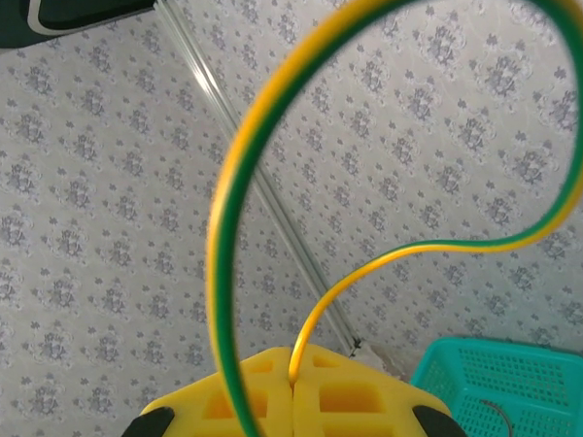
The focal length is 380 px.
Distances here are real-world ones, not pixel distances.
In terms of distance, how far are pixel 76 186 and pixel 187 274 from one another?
0.873 feet

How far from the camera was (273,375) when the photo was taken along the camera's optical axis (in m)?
0.075

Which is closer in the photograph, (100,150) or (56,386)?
(56,386)

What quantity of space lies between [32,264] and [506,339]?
0.850 metres

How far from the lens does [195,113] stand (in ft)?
2.700

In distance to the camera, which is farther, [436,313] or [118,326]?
[436,313]

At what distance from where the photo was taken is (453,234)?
0.657 metres

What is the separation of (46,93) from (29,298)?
34.9 cm

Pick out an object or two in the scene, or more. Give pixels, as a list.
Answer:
- thin yellow-and-green cable (230,182)

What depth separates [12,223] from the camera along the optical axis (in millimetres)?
604

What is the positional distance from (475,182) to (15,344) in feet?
2.509

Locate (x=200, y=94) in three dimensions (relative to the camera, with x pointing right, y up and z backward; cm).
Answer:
(-20.0, 27.3, -83.4)

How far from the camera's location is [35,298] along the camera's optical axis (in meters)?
0.615

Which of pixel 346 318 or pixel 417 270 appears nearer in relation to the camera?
pixel 417 270

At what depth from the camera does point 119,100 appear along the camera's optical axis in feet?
2.373

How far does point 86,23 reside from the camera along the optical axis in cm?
70.5

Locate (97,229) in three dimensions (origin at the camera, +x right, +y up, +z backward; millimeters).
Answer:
(-353, -20, -684)

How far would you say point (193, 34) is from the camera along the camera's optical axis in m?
0.797
